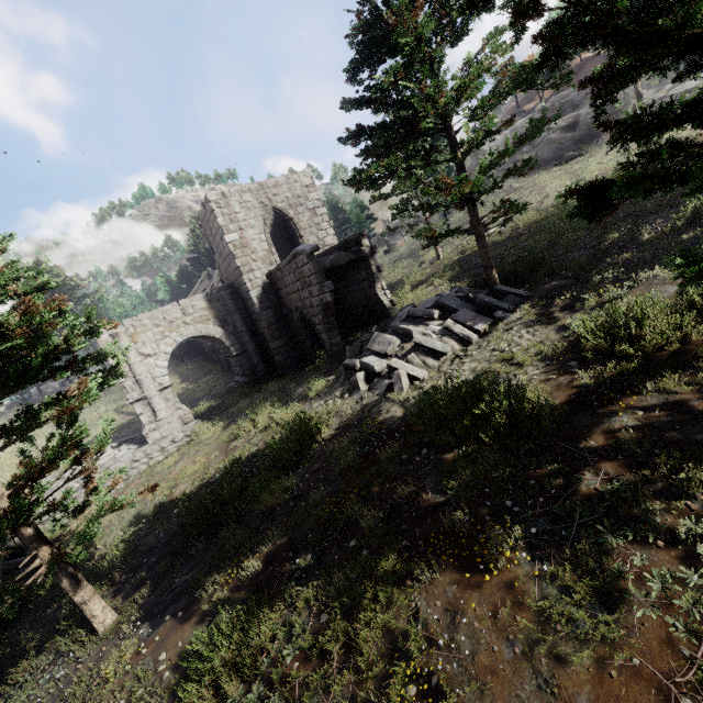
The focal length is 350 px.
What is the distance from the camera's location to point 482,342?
9438 millimetres

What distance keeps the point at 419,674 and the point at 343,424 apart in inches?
252

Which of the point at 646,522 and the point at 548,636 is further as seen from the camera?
the point at 646,522

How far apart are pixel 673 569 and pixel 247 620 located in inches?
195

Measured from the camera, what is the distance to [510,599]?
3551mm

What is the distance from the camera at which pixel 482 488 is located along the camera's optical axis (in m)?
5.03

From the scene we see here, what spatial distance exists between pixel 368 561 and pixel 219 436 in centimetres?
1169

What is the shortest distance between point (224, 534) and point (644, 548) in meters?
7.38

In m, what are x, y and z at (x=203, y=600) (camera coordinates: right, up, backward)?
(-2.57, -4.32, -6.11)

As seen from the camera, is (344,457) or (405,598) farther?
(344,457)

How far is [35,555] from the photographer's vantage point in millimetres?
6645

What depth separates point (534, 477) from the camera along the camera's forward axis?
478cm

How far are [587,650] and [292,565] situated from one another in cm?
399

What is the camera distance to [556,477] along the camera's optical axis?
15.2 feet

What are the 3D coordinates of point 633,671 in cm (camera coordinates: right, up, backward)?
(225, -255, -280)

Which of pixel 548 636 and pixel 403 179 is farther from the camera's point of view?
pixel 403 179

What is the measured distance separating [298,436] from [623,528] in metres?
8.19

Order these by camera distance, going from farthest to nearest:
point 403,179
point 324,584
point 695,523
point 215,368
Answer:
1. point 215,368
2. point 403,179
3. point 324,584
4. point 695,523

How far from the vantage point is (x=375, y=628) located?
13.3ft

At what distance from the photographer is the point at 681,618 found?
2.93 meters

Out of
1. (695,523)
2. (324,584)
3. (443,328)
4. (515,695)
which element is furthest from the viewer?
(443,328)

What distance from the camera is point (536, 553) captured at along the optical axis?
3.86 m

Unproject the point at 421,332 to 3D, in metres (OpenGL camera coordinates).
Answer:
(2.18, 0.60, -10.96)
